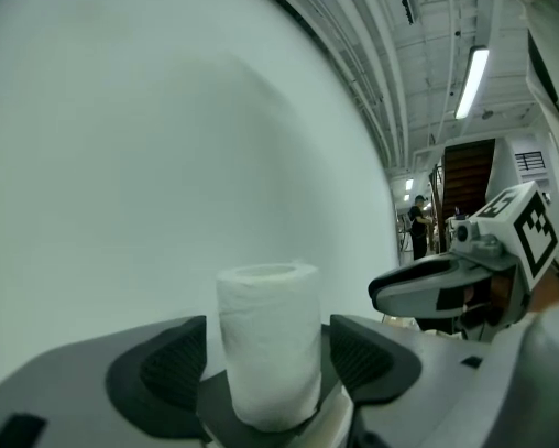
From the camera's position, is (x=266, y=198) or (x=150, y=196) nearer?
(x=150, y=196)

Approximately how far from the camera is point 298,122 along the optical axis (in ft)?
1.05

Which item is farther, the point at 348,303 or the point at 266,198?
the point at 348,303

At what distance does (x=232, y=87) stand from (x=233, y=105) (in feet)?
0.11

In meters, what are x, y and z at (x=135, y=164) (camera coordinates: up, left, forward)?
(0.047, 0.106, 0.097)

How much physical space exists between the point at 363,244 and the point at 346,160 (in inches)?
12.73

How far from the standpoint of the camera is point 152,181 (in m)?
0.11

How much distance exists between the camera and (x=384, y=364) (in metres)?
0.04

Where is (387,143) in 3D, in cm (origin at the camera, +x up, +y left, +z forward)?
(123.8, -164.1, 218.6)

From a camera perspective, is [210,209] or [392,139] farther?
[392,139]

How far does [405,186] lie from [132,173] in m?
5.52

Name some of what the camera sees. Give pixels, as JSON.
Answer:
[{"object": "roll", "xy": [267, 342]}]

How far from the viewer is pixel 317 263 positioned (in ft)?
0.94

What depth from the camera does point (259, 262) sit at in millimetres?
180

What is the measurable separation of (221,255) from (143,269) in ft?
0.22

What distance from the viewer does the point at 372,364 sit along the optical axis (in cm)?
4.5

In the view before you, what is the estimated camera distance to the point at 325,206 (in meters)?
0.35

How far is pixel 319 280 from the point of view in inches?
11.25
